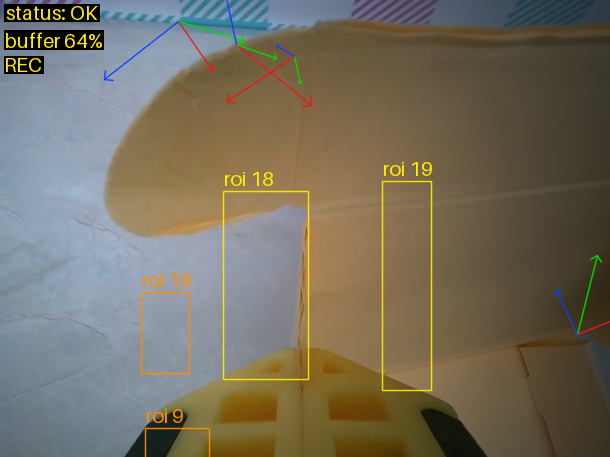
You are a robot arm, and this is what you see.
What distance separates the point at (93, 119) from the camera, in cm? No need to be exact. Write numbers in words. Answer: twenty-eight centimetres
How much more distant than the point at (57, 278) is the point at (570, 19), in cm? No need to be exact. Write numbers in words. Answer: nineteen centimetres
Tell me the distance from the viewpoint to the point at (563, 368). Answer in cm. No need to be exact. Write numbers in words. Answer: twenty centimetres
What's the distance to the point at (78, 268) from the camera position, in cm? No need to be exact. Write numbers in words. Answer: twenty-three centimetres
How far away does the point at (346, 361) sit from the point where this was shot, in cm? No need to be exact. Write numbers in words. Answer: eight centimetres
